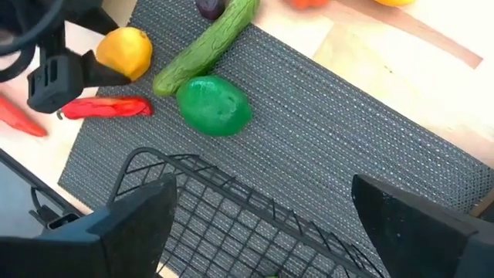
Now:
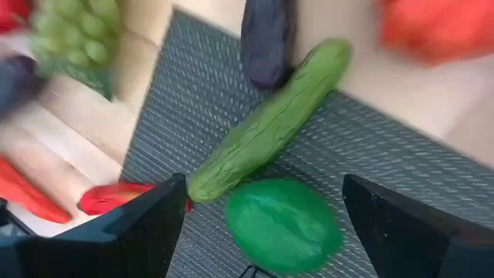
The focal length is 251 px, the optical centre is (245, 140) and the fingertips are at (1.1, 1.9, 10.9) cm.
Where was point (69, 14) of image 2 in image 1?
out of view
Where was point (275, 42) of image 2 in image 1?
out of view
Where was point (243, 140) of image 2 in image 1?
[193, 47]
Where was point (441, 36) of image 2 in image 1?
out of view
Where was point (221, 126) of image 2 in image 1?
[180, 50]
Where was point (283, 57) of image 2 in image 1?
out of view
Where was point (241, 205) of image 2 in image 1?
[189, 88]
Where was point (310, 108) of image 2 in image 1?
[236, 28]
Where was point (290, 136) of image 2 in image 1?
[222, 48]
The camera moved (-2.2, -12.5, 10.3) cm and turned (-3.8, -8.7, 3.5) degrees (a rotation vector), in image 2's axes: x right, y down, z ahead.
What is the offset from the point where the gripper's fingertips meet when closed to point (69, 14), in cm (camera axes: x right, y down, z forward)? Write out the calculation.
Same point in image 1: out of view, so can't triangulate
Estimated depth ~ 20.8 cm
Right of the camera ~ -14.7 cm
Down from the camera ~ -10.6 cm
Offset = (right, down, depth) - fingertips = (-14.7, -10.6, 20.8) - (1.1, 1.9, 10.9) = (-15.8, -12.5, 9.9) cm
Between the fingers? no
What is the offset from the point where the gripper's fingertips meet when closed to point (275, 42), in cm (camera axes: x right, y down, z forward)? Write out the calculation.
Same point in image 1: out of view, so can't triangulate
Estimated depth ~ 16.8 cm
Right of the camera = (x - centre x) * depth / focal length = (275 - 245) * 16.8 / 251 = 2.0 cm
Down from the camera = (y - centre y) * depth / focal length = (42 - 140) * 16.8 / 251 = -6.6 cm
Offset = (right, down, depth) - fingertips = (2.0, -6.6, 16.8) - (1.1, 1.9, 10.9) = (0.9, -8.5, 5.9) cm
Between the fingers? no
